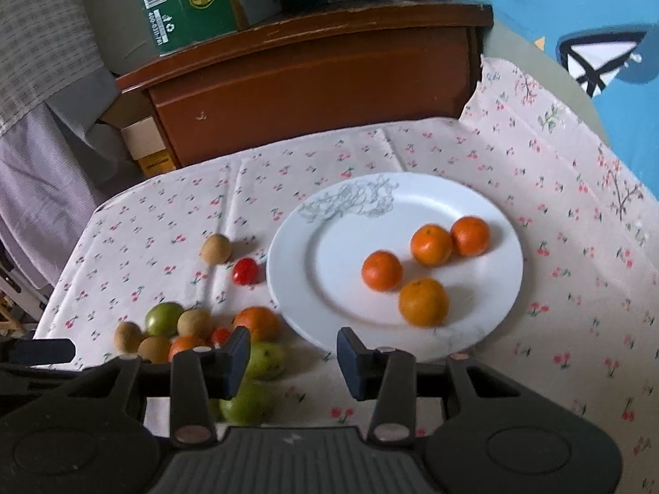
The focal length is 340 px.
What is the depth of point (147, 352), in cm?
22.7
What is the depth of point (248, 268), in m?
0.277
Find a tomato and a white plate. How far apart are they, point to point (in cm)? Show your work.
Tomato: at (246, 268), depth ≈ 27.6 cm
White plate: at (319, 248), depth ≈ 28.4 cm
Difference across the image ≈ 6.3 cm
Depth difference = 28.4 - 27.6 = 0.8 cm
Total distance = √(difference across the image² + depth difference²) = √(6.3² + 0.8²) = 6.4 cm
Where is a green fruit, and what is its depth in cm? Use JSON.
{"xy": [161, 319], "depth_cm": 24.8}
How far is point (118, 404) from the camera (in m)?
0.061
